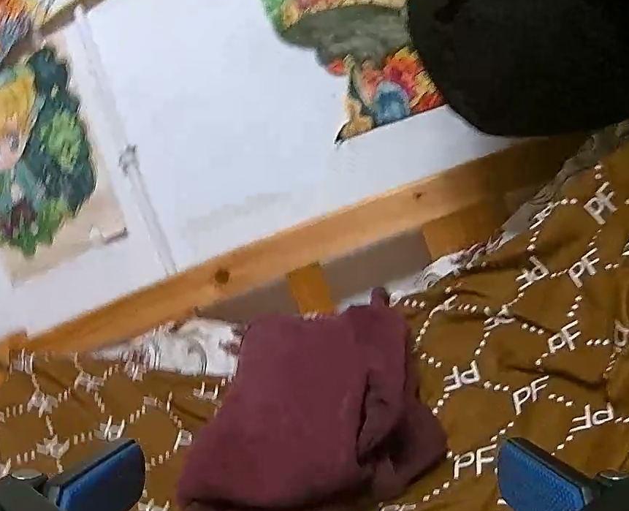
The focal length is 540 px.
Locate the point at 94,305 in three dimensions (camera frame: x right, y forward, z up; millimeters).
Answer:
(-364, 850, -78)

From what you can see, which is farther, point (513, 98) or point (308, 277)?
point (308, 277)

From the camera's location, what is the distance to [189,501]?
1.266ft

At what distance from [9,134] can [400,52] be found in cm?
65.8

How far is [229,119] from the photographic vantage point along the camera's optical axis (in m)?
0.790

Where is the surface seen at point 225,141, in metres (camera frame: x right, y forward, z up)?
(-0.132, 0.794, 0.171)

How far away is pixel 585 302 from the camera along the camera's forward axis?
16.81 inches

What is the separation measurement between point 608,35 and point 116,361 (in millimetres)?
659

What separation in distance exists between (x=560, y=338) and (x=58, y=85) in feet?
2.688

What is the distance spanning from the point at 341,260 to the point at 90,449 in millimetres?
407

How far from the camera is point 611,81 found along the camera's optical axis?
419mm

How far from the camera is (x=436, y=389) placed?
46.4 centimetres

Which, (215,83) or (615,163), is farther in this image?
(215,83)

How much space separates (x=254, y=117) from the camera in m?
0.785

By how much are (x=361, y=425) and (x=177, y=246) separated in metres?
0.536

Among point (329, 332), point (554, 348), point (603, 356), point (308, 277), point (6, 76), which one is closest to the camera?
point (603, 356)

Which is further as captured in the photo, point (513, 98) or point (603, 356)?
point (513, 98)

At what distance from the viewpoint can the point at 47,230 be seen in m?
0.843

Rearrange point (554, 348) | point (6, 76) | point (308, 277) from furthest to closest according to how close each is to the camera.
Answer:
point (6, 76) → point (308, 277) → point (554, 348)

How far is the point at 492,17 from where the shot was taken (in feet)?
1.382

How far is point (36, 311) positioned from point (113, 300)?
20.3 centimetres

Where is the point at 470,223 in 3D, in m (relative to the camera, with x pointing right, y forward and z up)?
(0.205, 0.703, 0.045)

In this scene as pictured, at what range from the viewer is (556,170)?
0.678 metres
